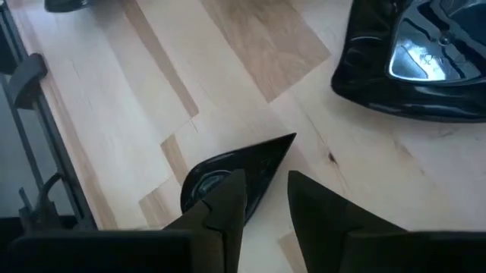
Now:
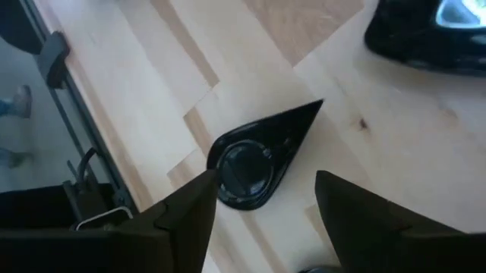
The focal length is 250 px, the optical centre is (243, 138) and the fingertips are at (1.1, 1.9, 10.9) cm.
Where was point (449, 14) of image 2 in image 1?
[399, 68]
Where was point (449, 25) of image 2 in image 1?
[400, 76]
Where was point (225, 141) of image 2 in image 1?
[201, 169]
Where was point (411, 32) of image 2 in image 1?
[369, 80]
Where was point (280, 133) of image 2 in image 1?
[255, 163]
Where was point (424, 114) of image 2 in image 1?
[383, 150]
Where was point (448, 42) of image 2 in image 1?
[398, 90]
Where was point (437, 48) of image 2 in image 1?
[391, 95]
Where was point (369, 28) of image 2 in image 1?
[335, 74]
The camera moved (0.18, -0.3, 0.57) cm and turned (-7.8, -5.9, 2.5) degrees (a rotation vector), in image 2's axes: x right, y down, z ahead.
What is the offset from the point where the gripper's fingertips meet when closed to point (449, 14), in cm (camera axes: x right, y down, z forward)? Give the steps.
In image 1: (399, 68)
Lens distortion: small
Corrected for the turn = (399, 68) rotated by (7.8, 5.9, -2.5) degrees = (443, 14)
Shift in x = 443 − 449 = -6 px, too small to triangulate
Depth by eye ≈ 9.1 cm
Right of the camera = (x − centre x) × depth / focal length = (449 − 243) × 9.1 / 250 = 7.5 cm
Down from the camera = (y − centre y) × depth / focal length = (14 − 138) × 9.1 / 250 = -4.5 cm
Offset = (right, down, depth) − fingertips = (7.5, -4.5, 9.1) − (1.1, 1.9, 10.9) = (6.4, -6.4, -1.8) cm
Would closing now pinch that exact spot? no
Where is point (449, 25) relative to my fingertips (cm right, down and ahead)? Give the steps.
In image 1: (400, 76)
Lens distortion: small
Corrected for the turn = (400, 76) rotated by (7.8, 5.9, -2.5) degrees = (444, 23)
Shift in x = 444 − 449 = -5 px, too small to triangulate
Depth by eye ≈ 9.1 cm
Right of the camera = (x − centre x) × depth / focal length = (449 − 243) × 9.1 / 250 = 7.5 cm
Down from the camera = (y − centre y) × depth / focal length = (25 − 138) × 9.1 / 250 = -4.1 cm
Offset = (right, down, depth) − fingertips = (7.5, -4.1, 9.1) − (1.1, 1.9, 10.9) = (6.4, -6.0, -1.8) cm
Would closing now pinch that exact spot? no
